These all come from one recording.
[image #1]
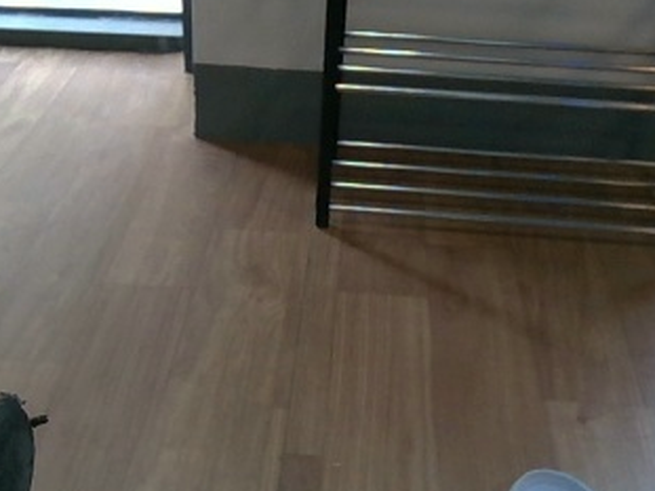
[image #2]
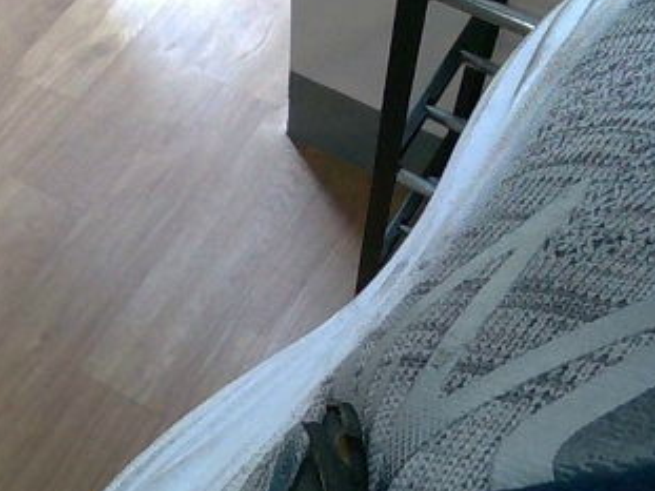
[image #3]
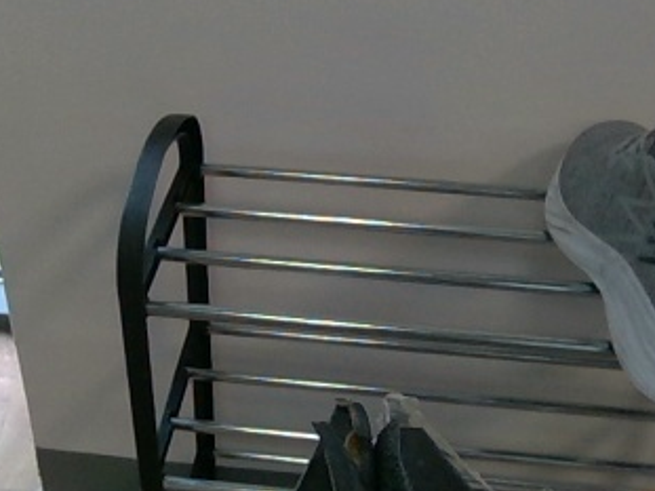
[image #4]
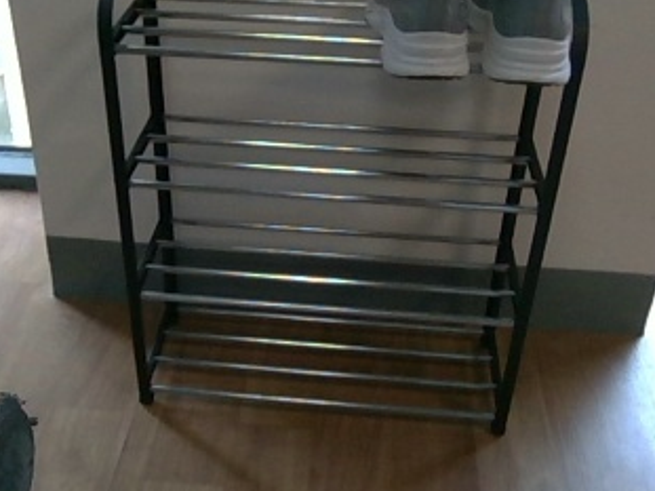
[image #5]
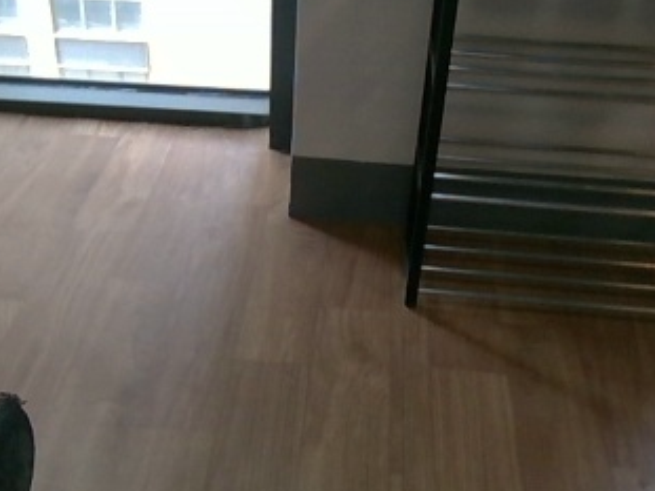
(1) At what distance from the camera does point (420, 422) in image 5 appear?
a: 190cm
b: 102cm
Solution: b: 102cm
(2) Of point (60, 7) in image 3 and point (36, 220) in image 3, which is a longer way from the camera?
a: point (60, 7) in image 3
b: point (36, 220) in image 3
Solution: b: point (36, 220) in image 3
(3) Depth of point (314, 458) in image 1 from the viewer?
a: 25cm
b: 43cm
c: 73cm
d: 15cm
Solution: c: 73cm
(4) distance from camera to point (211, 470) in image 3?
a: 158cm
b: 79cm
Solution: b: 79cm
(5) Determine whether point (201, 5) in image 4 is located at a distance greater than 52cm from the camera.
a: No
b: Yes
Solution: b: Yes
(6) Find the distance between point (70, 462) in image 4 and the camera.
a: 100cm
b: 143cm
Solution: a: 100cm
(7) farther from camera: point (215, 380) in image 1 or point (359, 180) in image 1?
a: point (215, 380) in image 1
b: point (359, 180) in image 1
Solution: b: point (359, 180) in image 1
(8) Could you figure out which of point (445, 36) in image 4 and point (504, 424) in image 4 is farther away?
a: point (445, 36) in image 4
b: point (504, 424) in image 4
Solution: b: point (504, 424) in image 4
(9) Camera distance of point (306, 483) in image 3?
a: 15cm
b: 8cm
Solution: b: 8cm
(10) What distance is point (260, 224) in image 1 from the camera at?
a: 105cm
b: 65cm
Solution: a: 105cm
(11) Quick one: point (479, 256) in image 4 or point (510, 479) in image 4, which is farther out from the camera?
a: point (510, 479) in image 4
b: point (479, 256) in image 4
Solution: b: point (479, 256) in image 4
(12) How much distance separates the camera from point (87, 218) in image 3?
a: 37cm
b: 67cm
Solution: b: 67cm
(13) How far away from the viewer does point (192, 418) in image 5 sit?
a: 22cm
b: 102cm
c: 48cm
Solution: b: 102cm
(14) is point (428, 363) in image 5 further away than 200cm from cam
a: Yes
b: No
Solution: b: No
